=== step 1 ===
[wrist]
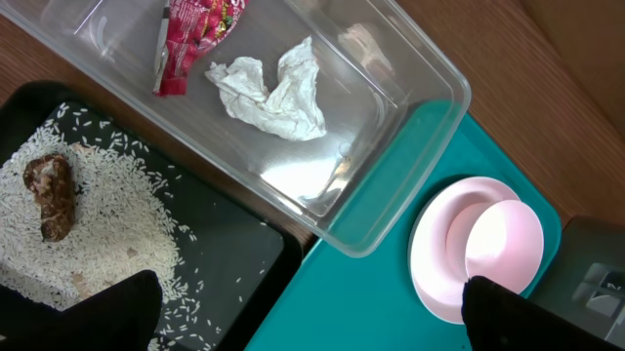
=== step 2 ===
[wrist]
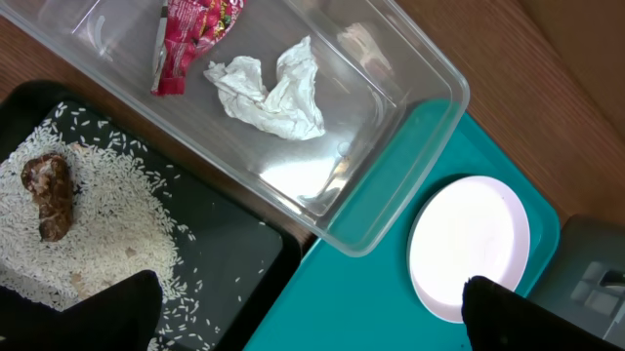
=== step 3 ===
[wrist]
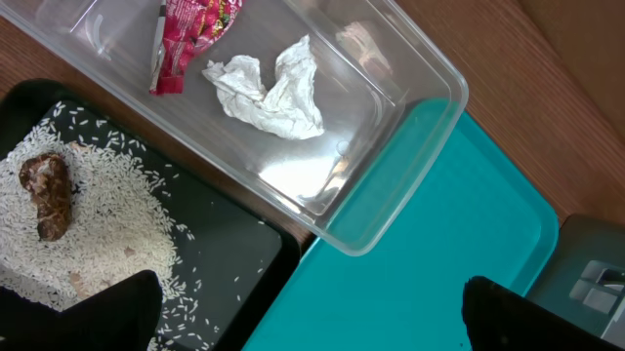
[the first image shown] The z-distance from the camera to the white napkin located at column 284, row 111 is 30.0 cm.
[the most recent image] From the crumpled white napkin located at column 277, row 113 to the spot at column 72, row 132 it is 18.1 cm.
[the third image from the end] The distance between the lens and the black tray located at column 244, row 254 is 33.0 cm.
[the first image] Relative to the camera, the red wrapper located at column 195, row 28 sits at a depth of 27.6 cm.
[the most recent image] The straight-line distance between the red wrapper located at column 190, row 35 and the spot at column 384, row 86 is 20.5 cm.
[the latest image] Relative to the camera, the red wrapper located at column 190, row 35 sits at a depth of 27.6 cm.
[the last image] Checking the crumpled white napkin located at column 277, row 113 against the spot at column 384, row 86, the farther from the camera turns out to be the spot at column 384, row 86.
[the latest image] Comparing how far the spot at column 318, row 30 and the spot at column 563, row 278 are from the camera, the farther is the spot at column 563, row 278.
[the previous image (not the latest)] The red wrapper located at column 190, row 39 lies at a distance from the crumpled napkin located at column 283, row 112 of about 10.1 cm.
